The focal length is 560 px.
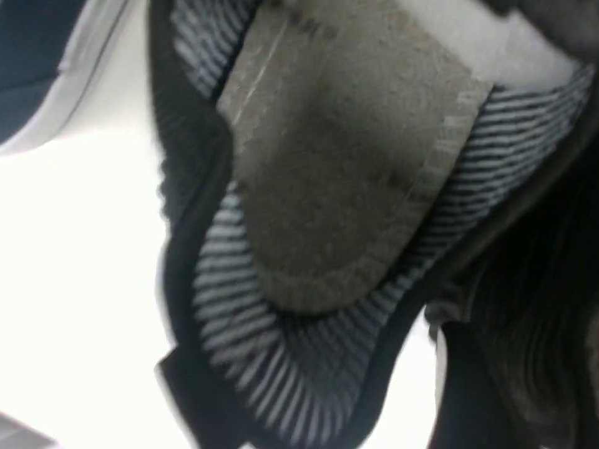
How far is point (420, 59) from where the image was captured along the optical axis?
14.3 centimetres

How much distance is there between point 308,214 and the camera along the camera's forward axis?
14.7 cm

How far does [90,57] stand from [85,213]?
0.177 feet

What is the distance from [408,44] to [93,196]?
0.390 feet

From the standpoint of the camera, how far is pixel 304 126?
150 millimetres

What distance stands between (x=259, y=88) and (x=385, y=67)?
1.29 inches

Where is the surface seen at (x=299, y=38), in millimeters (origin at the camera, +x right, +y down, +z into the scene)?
(0, -48, 145)

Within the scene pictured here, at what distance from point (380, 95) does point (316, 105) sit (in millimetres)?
17

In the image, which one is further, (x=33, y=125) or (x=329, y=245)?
(x=33, y=125)

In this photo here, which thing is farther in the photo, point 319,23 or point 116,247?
point 116,247

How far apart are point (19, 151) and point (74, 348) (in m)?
0.077

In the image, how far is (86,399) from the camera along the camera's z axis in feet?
0.734

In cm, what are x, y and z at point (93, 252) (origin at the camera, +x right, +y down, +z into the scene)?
(-7.3, 1.0, 20.5)

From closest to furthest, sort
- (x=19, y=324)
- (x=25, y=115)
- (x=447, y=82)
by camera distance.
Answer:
(x=447, y=82), (x=25, y=115), (x=19, y=324)

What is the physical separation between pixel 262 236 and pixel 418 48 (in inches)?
2.44

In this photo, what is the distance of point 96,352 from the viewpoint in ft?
0.713

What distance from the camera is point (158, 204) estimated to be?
0.645ft

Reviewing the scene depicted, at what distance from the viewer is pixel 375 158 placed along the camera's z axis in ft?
0.487

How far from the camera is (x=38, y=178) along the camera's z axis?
0.654ft

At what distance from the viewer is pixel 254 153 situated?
0.484 ft

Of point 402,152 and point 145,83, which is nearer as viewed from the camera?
point 402,152

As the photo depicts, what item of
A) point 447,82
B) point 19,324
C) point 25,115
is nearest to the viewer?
point 447,82

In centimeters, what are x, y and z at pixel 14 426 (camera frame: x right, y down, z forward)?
(-11.4, 8.1, 23.1)
